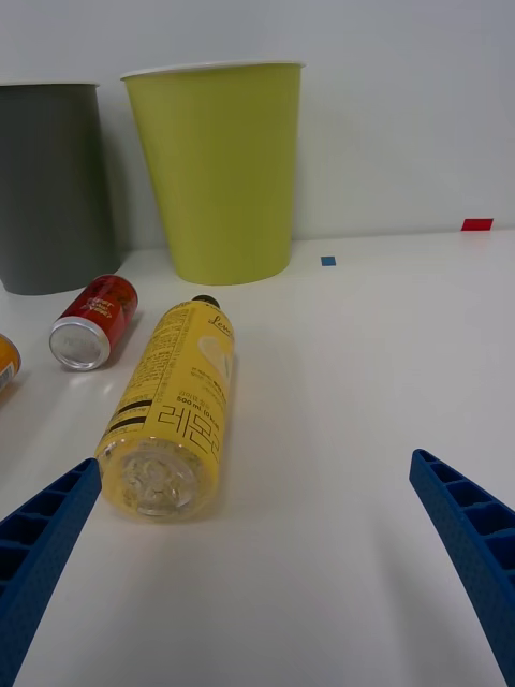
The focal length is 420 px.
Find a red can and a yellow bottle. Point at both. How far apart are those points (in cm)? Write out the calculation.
Red can: at (90, 330), depth ≈ 35.0 cm
Yellow bottle: at (165, 442), depth ≈ 20.1 cm
Gap across the image ≈ 11.1 cm
Depth gap = 35.0 - 20.1 = 14.9 cm
Total distance = √(gap across the image² + depth gap²) = √(11.1² + 14.9²) = 18.6 cm
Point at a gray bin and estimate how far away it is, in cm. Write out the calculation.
Pixel: (56, 216)
Edges: (56, 84), (60, 290)
Apparent size = √((60 - 56)² + (290 - 84)²) = 206 px
Physical size ≈ 23.2 cm
Distance = focal length · physical size / apparent size = 420 · 23.2 / 206 = 47.3 cm
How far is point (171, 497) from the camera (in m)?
0.22
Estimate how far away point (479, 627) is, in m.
0.17
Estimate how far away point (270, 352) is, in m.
0.38
